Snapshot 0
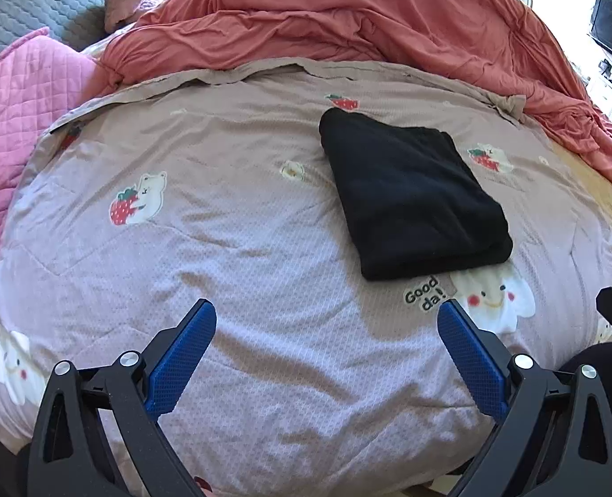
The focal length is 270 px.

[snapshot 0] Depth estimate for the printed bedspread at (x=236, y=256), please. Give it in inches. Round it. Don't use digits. Eleven inches.
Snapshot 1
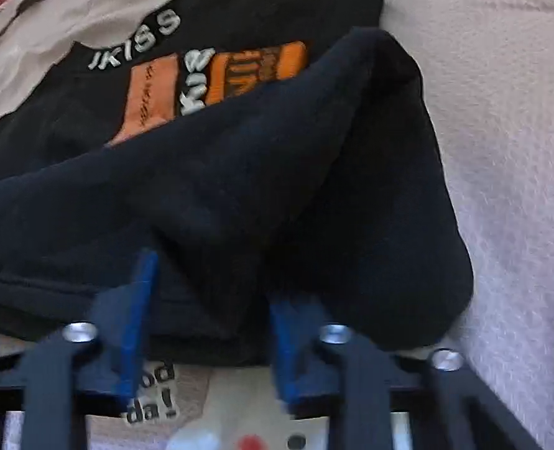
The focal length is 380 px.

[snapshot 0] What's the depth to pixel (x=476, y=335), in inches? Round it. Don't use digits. Three inches.
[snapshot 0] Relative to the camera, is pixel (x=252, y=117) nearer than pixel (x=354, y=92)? Yes.
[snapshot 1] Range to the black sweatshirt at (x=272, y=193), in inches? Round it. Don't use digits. Four inches.
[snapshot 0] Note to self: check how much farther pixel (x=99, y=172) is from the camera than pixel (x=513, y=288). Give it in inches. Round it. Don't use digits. Three inches.
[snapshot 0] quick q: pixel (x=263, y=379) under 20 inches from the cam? Yes.
